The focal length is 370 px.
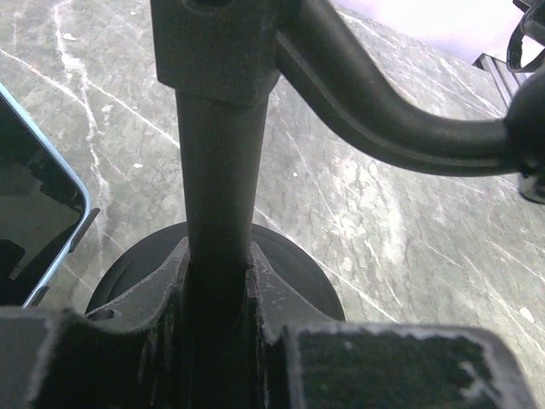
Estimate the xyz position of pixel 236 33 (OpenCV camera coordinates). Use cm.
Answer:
(-0.5, -2.4, 5.1)

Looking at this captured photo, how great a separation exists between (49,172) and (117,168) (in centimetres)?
6.6

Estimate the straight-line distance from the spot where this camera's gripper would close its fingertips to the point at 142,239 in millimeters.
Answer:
59

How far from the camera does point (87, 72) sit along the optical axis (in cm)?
25.4

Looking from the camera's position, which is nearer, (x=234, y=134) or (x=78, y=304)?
(x=234, y=134)

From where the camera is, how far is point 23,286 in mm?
132

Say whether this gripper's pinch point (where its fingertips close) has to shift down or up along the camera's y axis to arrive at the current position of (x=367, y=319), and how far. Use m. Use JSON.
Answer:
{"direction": "down", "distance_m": 0.046}

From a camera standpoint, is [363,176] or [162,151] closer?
[162,151]

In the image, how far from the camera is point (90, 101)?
237 millimetres

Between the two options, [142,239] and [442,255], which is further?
[442,255]

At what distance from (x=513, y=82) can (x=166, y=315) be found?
644 mm

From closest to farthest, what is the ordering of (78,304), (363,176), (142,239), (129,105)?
(78,304) → (142,239) → (129,105) → (363,176)

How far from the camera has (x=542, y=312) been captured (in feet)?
0.882

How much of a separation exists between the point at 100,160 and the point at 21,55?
11.0 cm

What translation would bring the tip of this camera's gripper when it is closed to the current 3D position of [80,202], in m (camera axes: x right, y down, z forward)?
(-0.068, -0.019, 0.012)

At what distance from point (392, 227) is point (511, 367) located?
9.54 inches

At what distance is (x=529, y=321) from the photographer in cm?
25.8

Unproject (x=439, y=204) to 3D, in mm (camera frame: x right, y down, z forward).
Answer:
(133, 0, 307)

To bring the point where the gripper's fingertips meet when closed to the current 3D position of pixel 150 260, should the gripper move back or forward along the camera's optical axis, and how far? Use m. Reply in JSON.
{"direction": "forward", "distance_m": 0.021}

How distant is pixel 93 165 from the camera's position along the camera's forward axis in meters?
0.206

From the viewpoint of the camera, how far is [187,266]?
112 millimetres

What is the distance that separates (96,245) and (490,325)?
24.1 cm

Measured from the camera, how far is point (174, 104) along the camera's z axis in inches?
10.49

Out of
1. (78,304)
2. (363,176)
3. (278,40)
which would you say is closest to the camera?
(278,40)

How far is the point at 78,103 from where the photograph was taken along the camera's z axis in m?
0.232

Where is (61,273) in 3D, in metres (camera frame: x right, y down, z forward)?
(-0.098, 0.032, 0.162)
